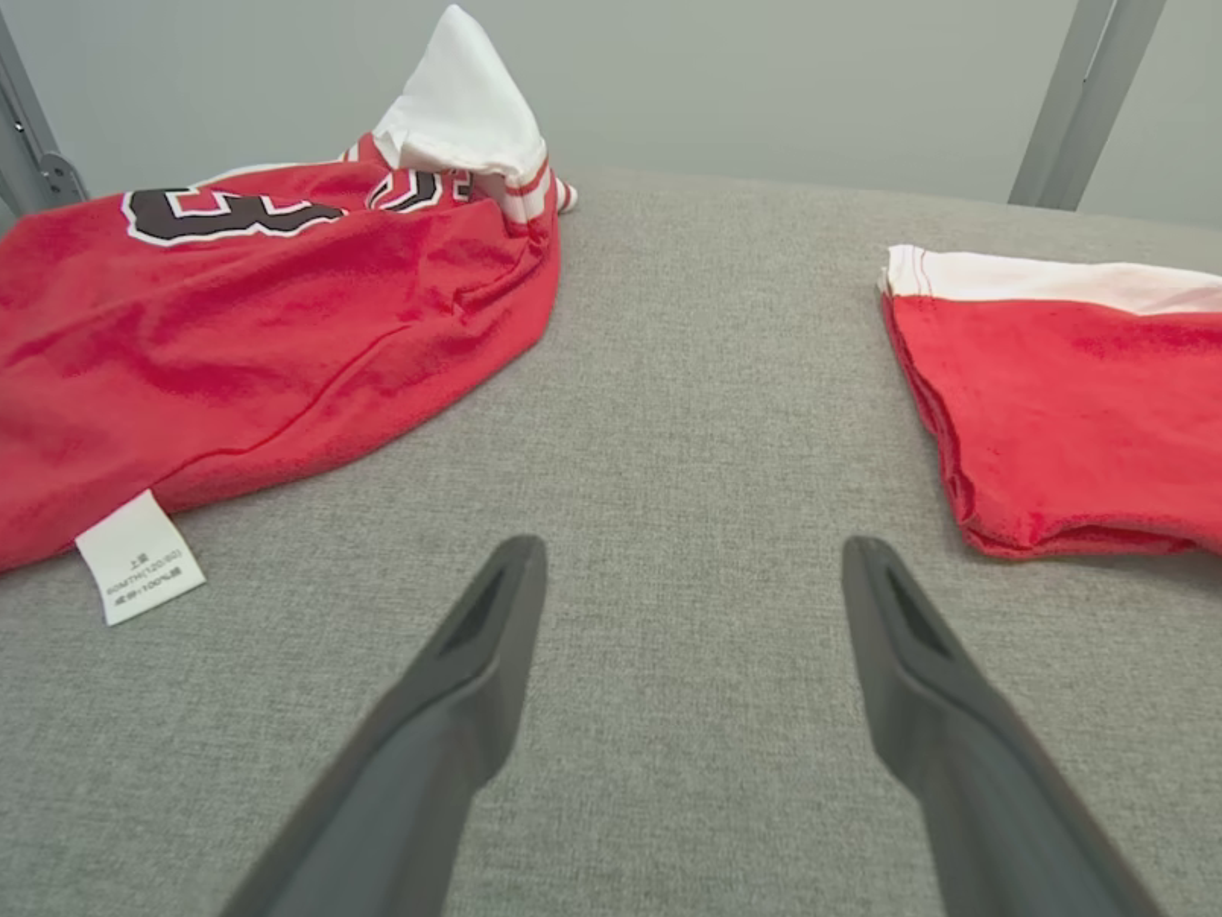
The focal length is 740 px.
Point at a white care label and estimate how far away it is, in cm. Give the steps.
Position in the image: (132, 548)
Endpoints: (94, 576), (180, 534)
Apparent span = √((180 - 94)² + (576 - 534)²) = 96 px
Actual span ≈ 2.7 cm
Distance from the camera = focal length · actual span / apparent span = 740 · 2.7 / 96 = 20.8 cm
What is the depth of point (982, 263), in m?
0.31
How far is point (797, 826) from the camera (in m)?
0.17
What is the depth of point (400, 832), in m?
0.07
